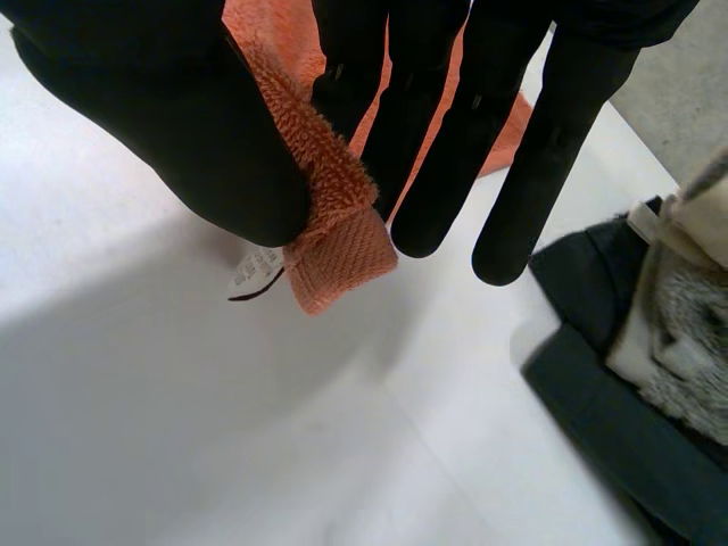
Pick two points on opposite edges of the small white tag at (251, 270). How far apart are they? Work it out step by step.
Physical size ~ 1.5 cm
Edges: (241, 260), (267, 287)
Size in the image = sqrt((267 - 241)**2 + (287 - 260)**2) = 37 px
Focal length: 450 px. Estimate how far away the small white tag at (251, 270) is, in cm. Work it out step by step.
Depth = focal length * physical size / size in the image = 450 * 1.5 / 37 = 18.2 cm
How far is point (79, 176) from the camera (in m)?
0.160
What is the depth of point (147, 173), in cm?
17.4
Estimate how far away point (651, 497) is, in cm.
19.7
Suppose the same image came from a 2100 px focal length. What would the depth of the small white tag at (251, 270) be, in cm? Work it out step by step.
Depth = focal length * physical size / size in the image = 2100 * 1.5 / 37 = 85.1 cm
